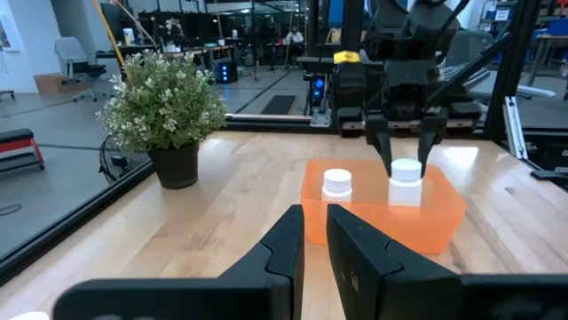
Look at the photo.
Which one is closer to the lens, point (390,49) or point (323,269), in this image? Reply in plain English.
Point (323,269) is nearer the lens.
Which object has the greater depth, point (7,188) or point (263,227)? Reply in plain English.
Point (7,188) lies farther out.
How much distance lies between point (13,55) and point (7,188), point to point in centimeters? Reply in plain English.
Somewhere around 318.6 cm.
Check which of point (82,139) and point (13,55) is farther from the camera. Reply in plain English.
point (13,55)
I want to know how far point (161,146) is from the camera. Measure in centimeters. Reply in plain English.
43.1 cm or so.
